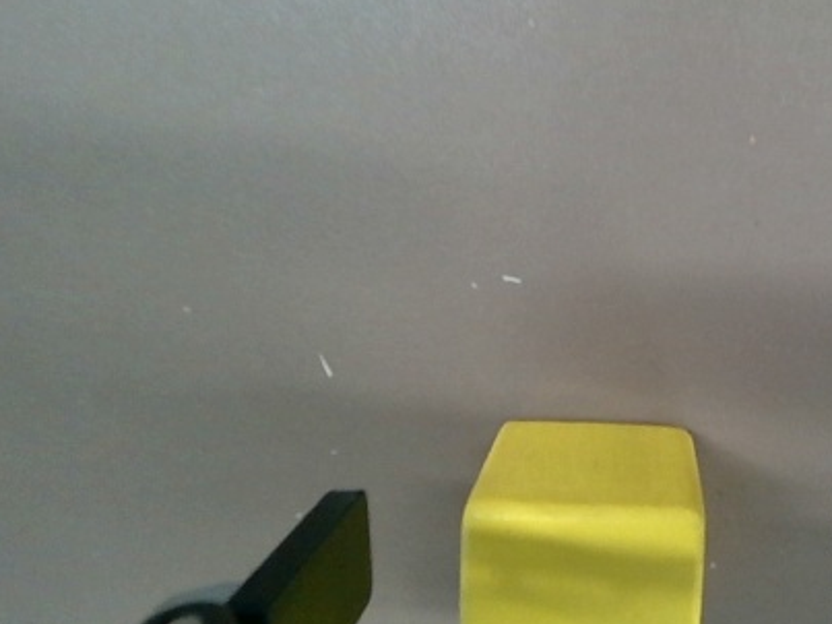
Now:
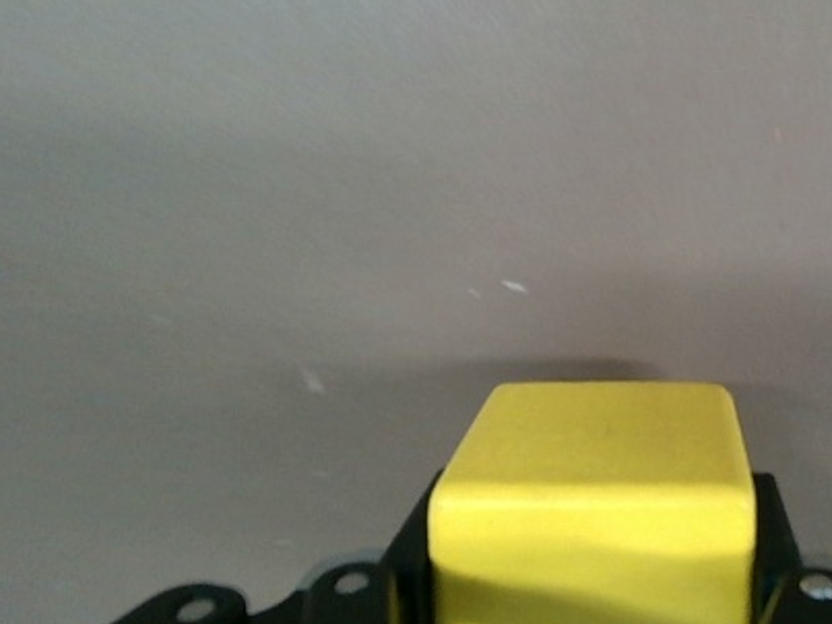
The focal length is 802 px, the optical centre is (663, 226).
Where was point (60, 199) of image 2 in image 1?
[93, 199]
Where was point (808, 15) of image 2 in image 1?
[779, 29]
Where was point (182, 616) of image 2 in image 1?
on the gripper
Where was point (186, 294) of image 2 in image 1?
[208, 286]
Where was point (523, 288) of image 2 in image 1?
[518, 280]
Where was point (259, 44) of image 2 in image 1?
[275, 56]
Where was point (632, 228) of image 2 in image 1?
[619, 225]
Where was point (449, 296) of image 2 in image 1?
[450, 288]
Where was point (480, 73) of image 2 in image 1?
[478, 83]
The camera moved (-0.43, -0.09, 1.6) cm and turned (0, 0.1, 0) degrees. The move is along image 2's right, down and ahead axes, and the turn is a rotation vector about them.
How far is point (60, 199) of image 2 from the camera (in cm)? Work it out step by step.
Match in image 1: (93, 199)
Lens distortion: small
Without the rotation = (93, 199) rotated by (0, -0.1, 0) degrees = (91, 199)
Disparity in x = 91 - 60 = 31 px
Pixels from centre = 91 - 663 = -572 px
Depth = (focal length * move right - pixels from centre * move ahead) / disparity = (802 * (-0.43) - (-572) * 1.6) / 31 = (-344.86 - (-915.2)) / 31 = 570.34 / 31 = 18.4 cm
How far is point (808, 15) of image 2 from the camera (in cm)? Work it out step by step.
Match in image 1: (779, 29)
Lens distortion: small
Without the rotation = (779, 29) rotated by (0, -0.1, 0) degrees = (778, 29)
Disparity in x = 778 - 808 = -30 px
Pixels from centre = 778 - 663 = 115 px
Depth = (focal length * move right - pixels from centre * move ahead) / disparity = (802 * (-0.43) - 115 * 1.6) / (-30) = (-344.86 - 184) / (-30) = -528.86 / (-30) = 17.6 cm
